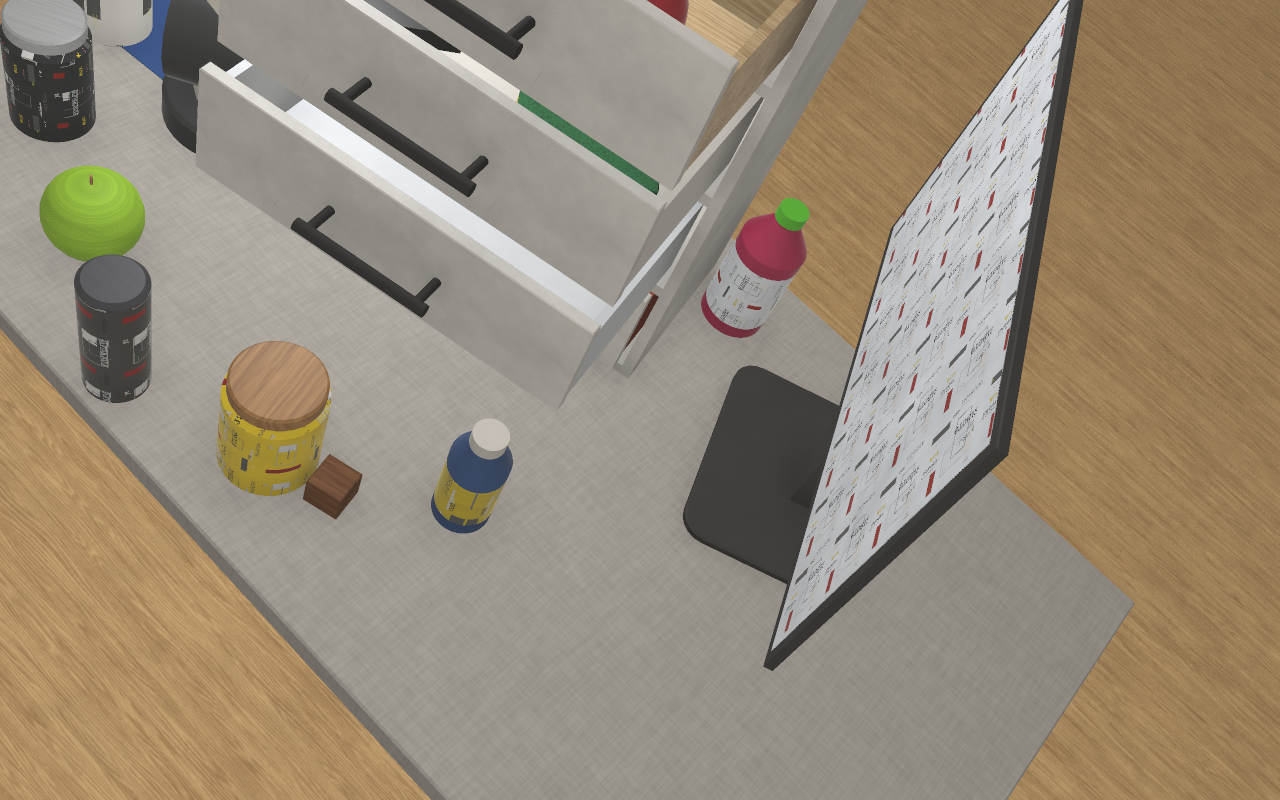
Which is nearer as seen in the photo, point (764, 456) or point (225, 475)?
point (225, 475)

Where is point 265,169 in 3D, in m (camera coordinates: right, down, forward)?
(-0.291, -0.179, 0.942)

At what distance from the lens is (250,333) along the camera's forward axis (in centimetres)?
107.1

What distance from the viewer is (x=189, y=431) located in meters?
1.002

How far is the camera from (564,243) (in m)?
0.863

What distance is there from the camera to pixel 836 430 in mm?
1050

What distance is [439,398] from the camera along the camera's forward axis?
1097 millimetres

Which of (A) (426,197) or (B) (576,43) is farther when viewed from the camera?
(A) (426,197)

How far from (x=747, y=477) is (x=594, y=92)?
481mm

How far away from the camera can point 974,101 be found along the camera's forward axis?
309.7cm

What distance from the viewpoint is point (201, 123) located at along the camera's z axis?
0.944 meters

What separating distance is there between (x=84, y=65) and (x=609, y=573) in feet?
2.099

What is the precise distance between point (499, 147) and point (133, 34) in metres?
0.570

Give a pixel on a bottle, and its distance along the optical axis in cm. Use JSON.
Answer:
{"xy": [473, 477], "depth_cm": 96.1}

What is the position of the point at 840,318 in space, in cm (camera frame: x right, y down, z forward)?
(41.5, -16.9, 251.1)

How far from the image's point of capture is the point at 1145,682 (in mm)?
2242

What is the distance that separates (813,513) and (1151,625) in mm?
1610

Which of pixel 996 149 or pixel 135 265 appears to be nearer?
pixel 135 265
